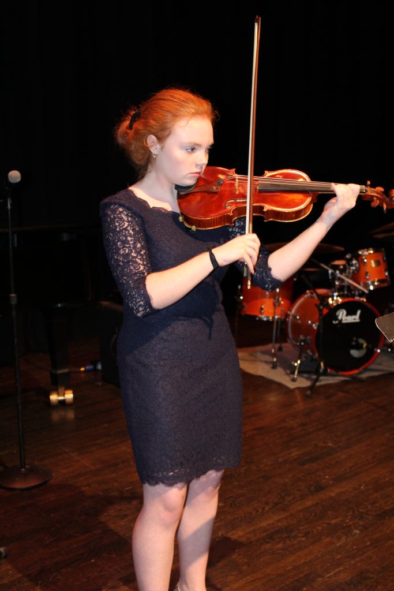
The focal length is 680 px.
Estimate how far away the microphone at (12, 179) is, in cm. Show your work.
Opposite edges: (13, 169), (13, 187)
Real size across the view ≈ 7.3 cm
Size in the image = 187 - 169 = 18 px
Depth = focal length × real size / size in the image = 680 × 7.3 / 18 = 275.8 cm
